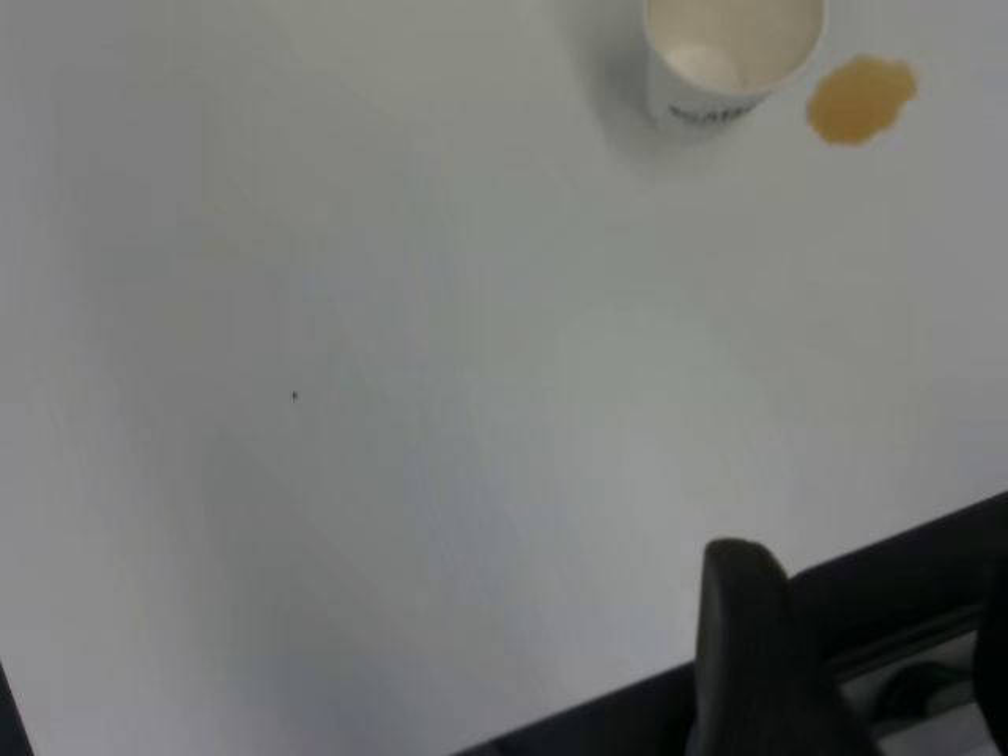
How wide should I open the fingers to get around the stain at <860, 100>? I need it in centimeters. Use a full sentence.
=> From the image, the width of the stain at <860, 100> is estimated at 4.6 cm.
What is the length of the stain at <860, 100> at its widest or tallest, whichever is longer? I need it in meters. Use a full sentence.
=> The longest side of the stain at <860, 100> is approximately 0.070 m.
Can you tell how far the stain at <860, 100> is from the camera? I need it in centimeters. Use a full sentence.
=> The stain at <860, 100> is at a depth of 58.8 cm.
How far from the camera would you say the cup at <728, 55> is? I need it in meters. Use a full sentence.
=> The cup at <728, 55> is at a depth of 0.582 m.
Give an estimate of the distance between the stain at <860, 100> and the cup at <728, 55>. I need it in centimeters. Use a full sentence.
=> The segment joining the stain at <860, 100> and the cup at <728, 55> has a length of 8.5 cm.
